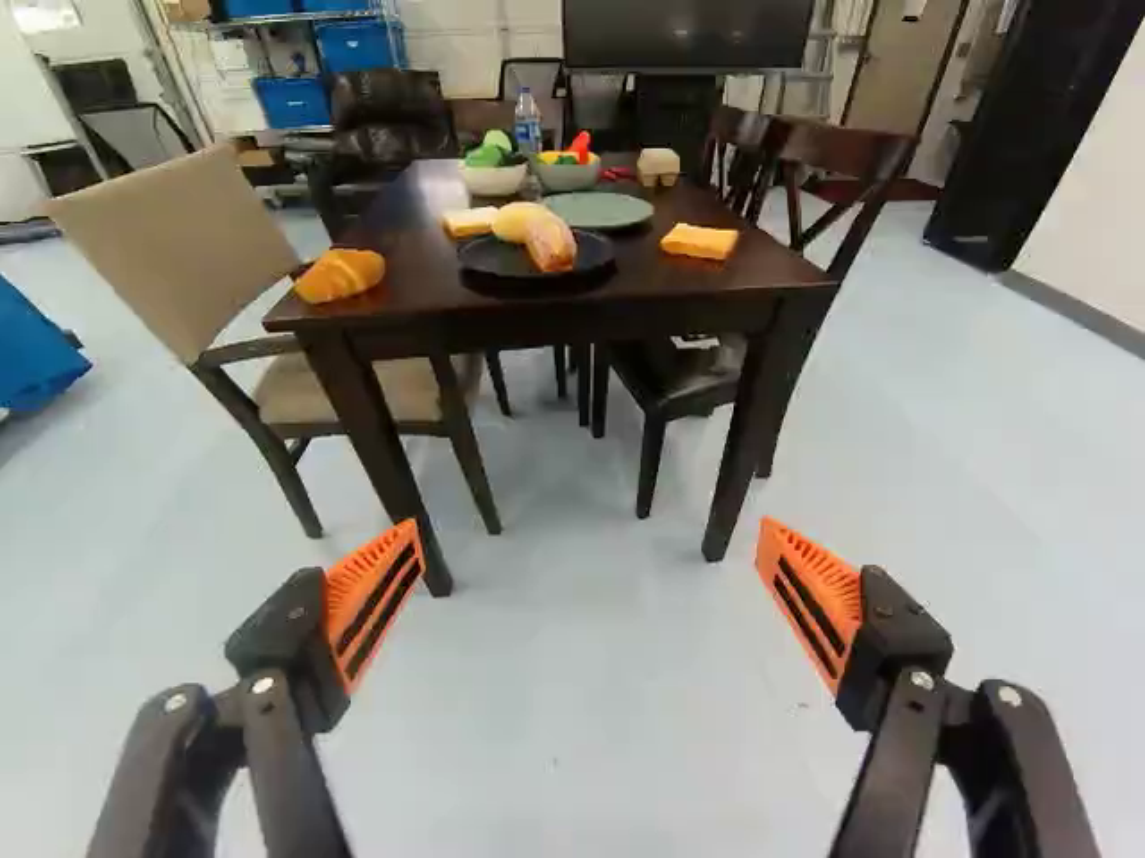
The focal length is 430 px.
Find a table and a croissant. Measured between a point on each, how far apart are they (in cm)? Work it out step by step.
Table: pixel (448, 326), depth ≈ 58.8 cm
Croissant: pixel (342, 276), depth ≈ 57.0 cm
Gap in the image plane ≈ 15.0 cm
Depth gap = 58.8 − 57.0 = 1.8 cm
Distance = √(gap in the image plane² + depth gap²) = √(15.0² + 1.8²) = 15.1 cm
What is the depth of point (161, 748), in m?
0.091
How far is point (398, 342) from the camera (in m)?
0.599
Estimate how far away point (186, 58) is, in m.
2.748
